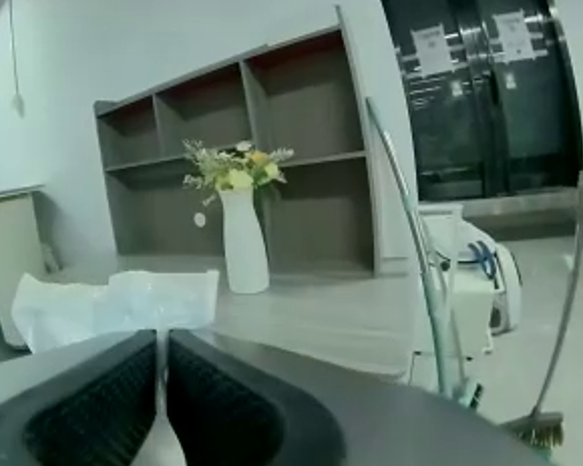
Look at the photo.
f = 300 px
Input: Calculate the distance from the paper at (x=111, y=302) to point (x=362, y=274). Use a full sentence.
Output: The estimated distance from point (x=362, y=274) to the paper at (x=111, y=302) is 69.6 cm.
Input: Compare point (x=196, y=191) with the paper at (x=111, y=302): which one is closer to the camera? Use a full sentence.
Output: Of point (x=196, y=191) and the paper at (x=111, y=302), the lower depth value goes to the paper at (x=111, y=302).
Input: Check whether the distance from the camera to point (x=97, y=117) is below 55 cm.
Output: no
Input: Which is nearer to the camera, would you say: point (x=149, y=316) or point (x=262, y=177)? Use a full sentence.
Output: Out of point (x=149, y=316) and point (x=262, y=177), closest to the camera is point (x=149, y=316).
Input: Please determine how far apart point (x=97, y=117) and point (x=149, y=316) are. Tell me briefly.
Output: The 3D distance between point (x=97, y=117) and point (x=149, y=316) comes to 109.9 cm.
